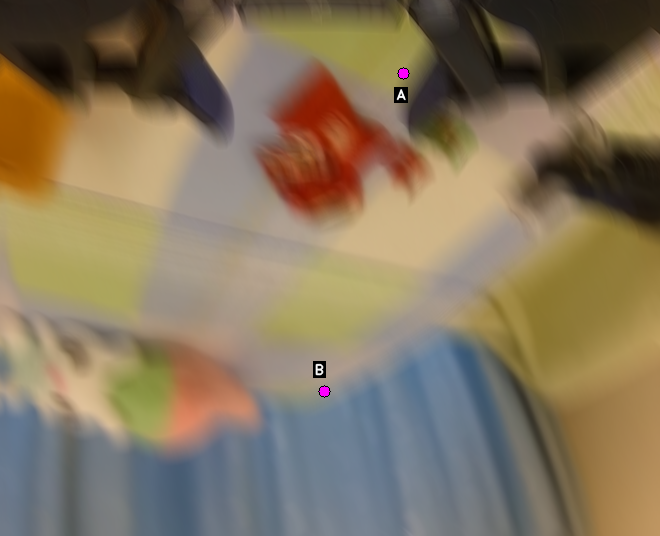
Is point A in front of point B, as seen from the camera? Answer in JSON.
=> {"result": true}
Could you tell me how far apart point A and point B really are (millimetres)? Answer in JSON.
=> {"result_mm": 644}
